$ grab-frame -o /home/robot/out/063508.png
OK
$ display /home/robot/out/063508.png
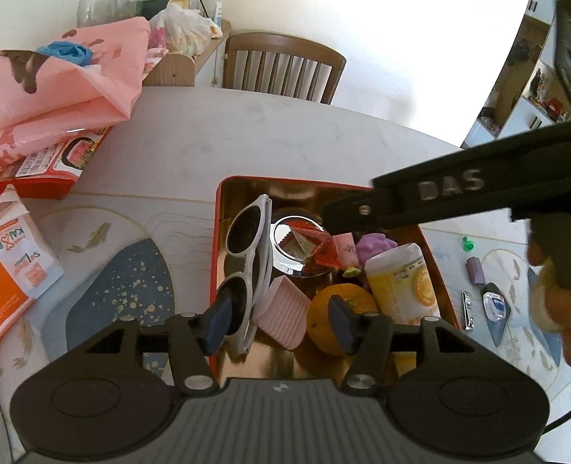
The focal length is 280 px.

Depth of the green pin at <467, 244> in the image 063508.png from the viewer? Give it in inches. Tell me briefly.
12.9 inches, roughly.

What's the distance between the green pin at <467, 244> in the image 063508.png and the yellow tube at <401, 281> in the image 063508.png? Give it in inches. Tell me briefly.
It comes to 9.3 inches.

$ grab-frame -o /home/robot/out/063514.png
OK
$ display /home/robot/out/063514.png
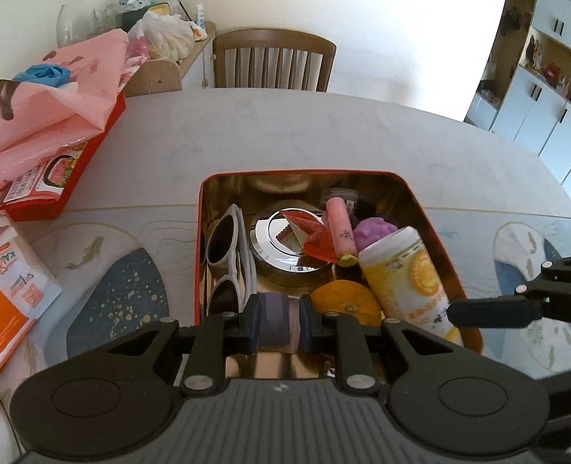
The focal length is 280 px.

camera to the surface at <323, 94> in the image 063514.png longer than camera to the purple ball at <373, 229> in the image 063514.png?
Yes

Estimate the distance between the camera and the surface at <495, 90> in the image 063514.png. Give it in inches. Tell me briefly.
Roughly 81.4 inches.

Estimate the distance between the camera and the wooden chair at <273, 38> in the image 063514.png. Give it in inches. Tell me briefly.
33.1 inches or so.

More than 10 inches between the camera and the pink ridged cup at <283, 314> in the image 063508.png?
No

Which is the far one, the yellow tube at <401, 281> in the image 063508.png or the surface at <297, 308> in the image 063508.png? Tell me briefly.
the surface at <297, 308> in the image 063508.png

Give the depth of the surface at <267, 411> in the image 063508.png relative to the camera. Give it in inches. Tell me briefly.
Somewhere near 1.9 inches.

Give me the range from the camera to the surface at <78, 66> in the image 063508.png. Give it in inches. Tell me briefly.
About 5.5 inches.

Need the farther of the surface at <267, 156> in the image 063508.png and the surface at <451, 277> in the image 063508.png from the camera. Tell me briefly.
It would be the surface at <267, 156> in the image 063508.png.

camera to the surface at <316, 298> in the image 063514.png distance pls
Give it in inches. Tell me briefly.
6.7 inches.

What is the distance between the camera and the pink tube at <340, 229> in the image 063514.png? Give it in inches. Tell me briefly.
8.4 inches from the camera.

